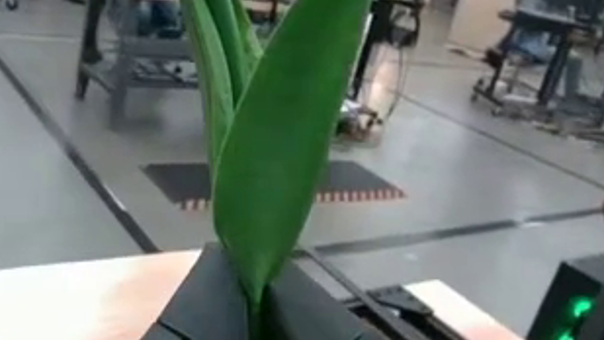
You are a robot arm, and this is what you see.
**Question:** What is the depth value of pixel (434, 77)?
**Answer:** 233.9 in or so.

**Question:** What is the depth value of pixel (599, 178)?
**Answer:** 189.5 in or so.

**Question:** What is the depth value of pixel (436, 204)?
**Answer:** 142.7 in or so.

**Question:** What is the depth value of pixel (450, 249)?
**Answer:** 123.3 in or so.

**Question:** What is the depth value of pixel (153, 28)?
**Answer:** 139.9 in or so.

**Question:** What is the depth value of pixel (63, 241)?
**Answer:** 91.6 in or so.

